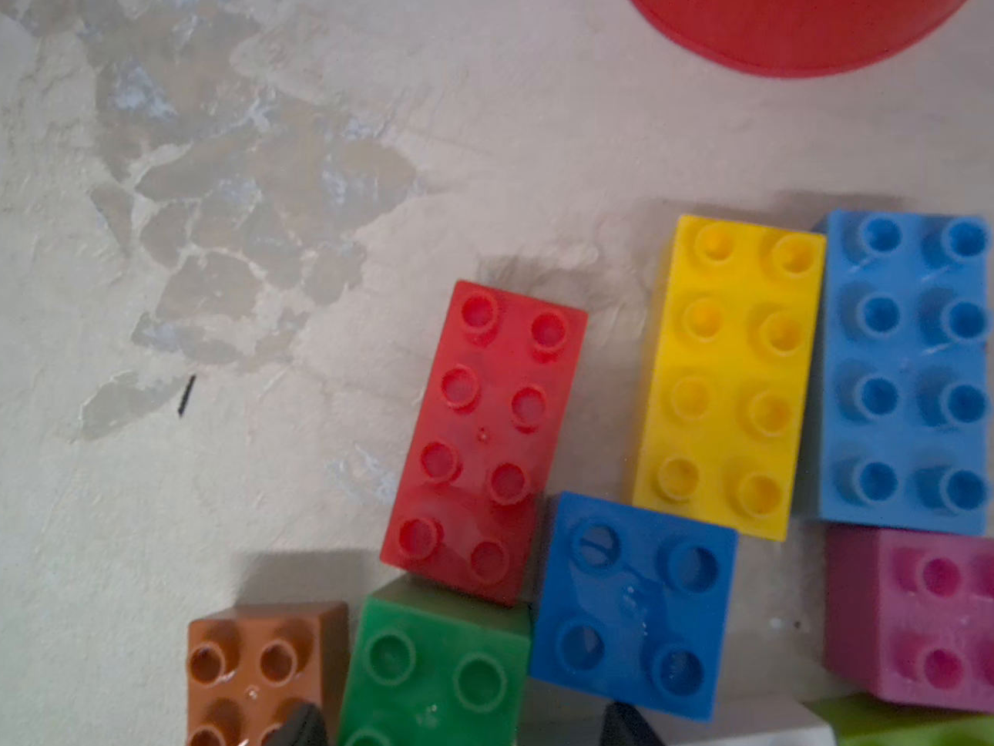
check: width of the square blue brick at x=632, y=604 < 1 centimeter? No.
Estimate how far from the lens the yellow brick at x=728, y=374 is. Around 11.3 centimeters.
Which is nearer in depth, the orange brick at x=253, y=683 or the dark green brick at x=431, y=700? The dark green brick.
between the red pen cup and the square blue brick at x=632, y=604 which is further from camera The red pen cup.
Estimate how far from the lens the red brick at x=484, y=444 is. Around 11.8 centimeters.
